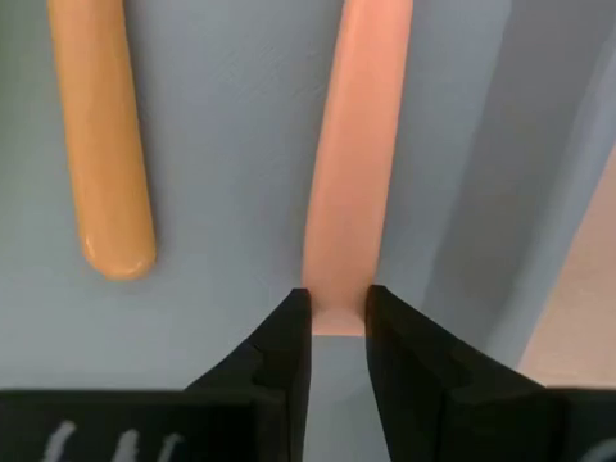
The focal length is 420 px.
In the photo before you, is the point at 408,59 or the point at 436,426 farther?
the point at 408,59

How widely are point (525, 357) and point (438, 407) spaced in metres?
0.10

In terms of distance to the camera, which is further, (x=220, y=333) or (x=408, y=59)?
(x=220, y=333)

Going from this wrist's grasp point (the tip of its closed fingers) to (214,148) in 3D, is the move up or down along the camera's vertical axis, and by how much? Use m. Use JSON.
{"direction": "up", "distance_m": 0.041}

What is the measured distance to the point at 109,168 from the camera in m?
0.10

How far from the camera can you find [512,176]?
114mm

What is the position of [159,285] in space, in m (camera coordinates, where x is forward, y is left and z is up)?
(0.124, 0.045, -0.017)

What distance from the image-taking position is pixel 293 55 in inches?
3.96

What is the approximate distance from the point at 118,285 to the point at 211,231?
0.04m

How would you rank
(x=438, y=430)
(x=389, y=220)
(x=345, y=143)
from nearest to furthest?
(x=438, y=430)
(x=345, y=143)
(x=389, y=220)

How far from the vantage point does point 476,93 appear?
10.6 cm

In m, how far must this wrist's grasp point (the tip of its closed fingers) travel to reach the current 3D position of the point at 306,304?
0.02

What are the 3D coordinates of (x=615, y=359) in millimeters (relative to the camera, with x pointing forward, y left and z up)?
(143, -103, -44)

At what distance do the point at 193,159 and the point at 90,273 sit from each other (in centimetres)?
4.9

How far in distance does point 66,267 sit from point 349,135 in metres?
0.09

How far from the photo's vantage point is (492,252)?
0.12 m

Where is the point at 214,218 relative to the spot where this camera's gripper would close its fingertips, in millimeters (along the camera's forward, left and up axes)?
(7, 32, 23)

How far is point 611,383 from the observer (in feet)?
0.48

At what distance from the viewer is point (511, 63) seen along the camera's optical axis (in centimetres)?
10.3

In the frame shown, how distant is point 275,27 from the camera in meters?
0.10

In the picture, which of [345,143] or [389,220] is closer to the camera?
[345,143]

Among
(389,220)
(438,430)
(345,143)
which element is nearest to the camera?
(438,430)

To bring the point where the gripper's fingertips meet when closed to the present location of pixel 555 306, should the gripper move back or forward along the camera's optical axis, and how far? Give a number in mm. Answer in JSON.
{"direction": "forward", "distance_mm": 23}

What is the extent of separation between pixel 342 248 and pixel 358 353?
0.161 ft

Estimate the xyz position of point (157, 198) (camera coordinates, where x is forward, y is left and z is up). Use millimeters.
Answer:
(113, 42, 9)

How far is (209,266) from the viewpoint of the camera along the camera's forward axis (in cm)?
12.3

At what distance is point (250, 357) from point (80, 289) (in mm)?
82
